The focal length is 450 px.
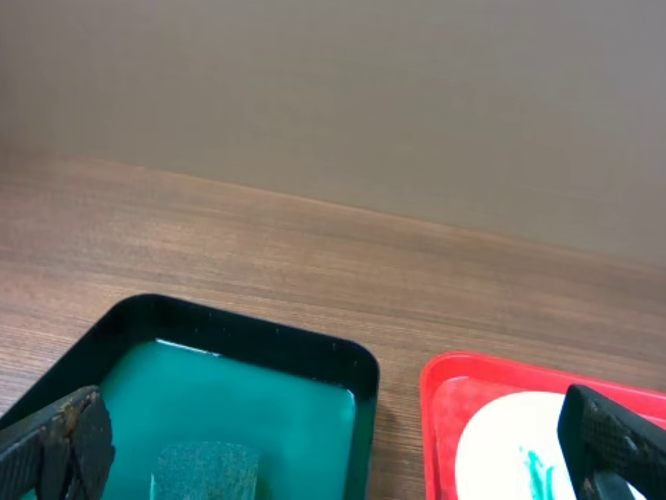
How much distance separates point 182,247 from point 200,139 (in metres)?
0.20

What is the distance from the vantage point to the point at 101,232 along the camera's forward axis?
46.3 centimetres

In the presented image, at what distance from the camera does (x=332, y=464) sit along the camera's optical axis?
273mm

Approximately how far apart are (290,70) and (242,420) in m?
0.42

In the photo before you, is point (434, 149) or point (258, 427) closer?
point (258, 427)

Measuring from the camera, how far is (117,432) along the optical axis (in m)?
0.27

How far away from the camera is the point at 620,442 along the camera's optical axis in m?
0.07

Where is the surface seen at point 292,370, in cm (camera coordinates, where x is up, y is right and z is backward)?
(-8.7, -3.0, -32.6)

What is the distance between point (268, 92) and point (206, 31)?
0.324ft

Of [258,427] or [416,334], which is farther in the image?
[416,334]

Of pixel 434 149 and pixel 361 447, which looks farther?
pixel 434 149

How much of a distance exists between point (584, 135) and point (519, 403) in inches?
15.21

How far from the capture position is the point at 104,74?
0.57 m

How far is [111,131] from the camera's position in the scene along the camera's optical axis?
605 mm

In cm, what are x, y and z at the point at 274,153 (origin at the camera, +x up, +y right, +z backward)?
(12.8, -7.8, -59.9)

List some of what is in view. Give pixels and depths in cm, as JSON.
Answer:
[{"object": "red tray", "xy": [447, 418], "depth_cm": 31.9}, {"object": "sponge", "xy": [207, 470], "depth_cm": 22.7}, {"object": "dark green black-rimmed tray", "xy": [240, 375], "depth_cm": 32.2}]

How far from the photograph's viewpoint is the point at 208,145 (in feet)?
1.98

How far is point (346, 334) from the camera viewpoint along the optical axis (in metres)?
0.39
